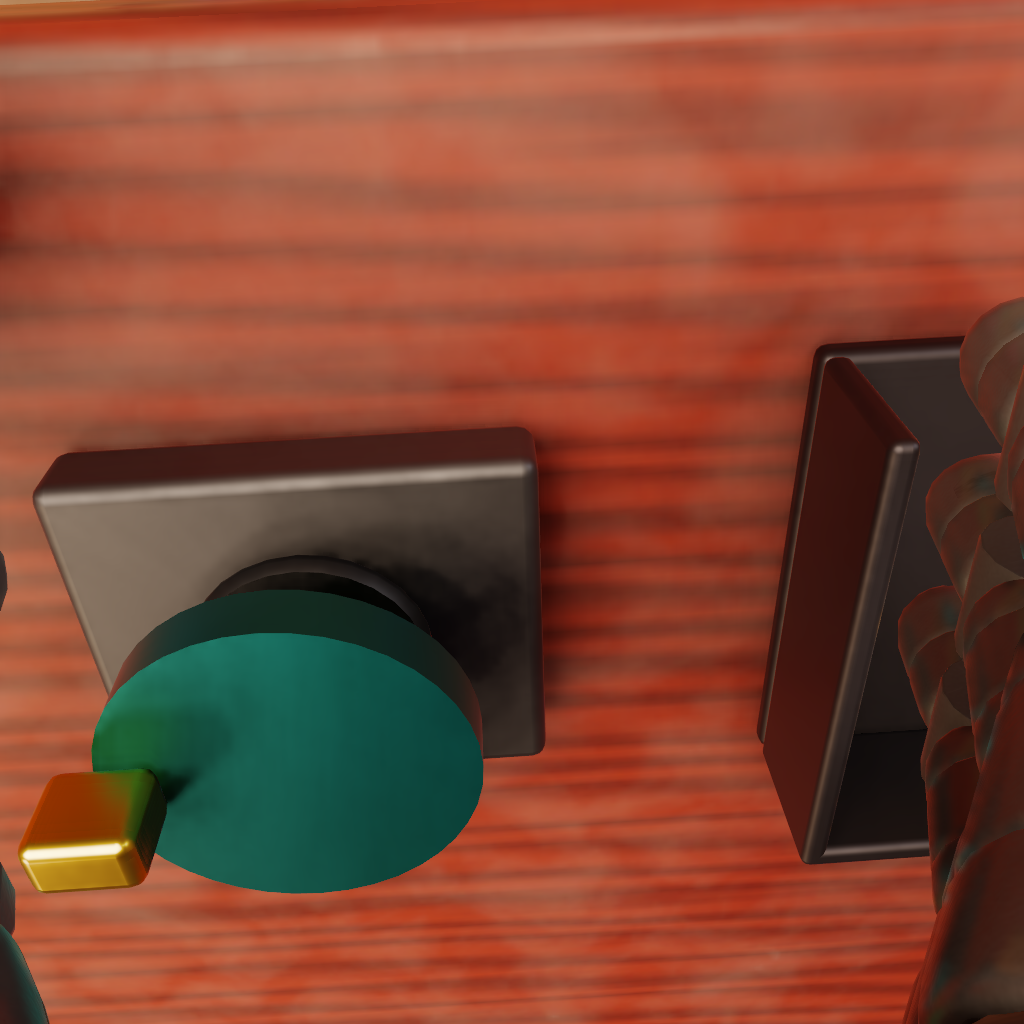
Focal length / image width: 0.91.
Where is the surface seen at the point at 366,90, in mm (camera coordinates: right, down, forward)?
(-35, -101, 224)

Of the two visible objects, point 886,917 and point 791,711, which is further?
point 886,917

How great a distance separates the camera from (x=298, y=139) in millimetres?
230

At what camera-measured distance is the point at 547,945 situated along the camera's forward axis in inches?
16.90

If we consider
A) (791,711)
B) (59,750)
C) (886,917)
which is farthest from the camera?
(886,917)

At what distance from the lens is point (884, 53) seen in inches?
8.89

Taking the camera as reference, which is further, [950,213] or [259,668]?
[950,213]

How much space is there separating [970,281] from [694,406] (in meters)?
0.082

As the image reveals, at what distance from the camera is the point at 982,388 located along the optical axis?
0.114m

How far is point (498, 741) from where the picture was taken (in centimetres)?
31.6

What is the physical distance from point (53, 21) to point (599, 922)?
38.9 centimetres

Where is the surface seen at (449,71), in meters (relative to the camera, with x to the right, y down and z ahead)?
(-0.015, -0.105, 0.223)

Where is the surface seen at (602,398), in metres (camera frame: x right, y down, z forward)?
(0.026, -0.033, 0.274)

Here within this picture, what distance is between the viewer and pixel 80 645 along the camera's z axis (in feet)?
1.036

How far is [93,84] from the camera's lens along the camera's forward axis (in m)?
0.221

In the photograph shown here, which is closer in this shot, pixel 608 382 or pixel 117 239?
pixel 117 239

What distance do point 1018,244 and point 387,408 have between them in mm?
179

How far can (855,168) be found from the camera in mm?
241

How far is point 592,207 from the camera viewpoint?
24.3cm

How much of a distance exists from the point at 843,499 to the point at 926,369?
48mm

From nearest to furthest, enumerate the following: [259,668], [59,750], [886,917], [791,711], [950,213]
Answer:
[259,668] < [950,213] < [791,711] < [59,750] < [886,917]

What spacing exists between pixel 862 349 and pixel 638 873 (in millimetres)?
249

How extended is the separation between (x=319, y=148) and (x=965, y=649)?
190 millimetres
